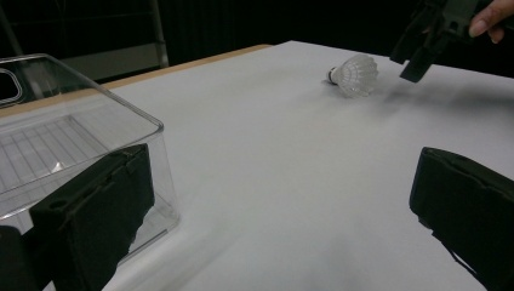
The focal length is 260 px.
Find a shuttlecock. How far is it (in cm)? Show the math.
Location: (355, 74)
Endpoints: (346, 61), (365, 95)
Span in the image = sqrt((365 - 346)^2 + (95 - 61)^2) = 39 px
Physical span: about 5.9 cm
Depth = focal length * physical span / span in the image = 260 * 5.9 / 39 = 39.3 cm
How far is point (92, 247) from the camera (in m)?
0.061
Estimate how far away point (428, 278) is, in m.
0.157
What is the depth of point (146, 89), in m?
0.403
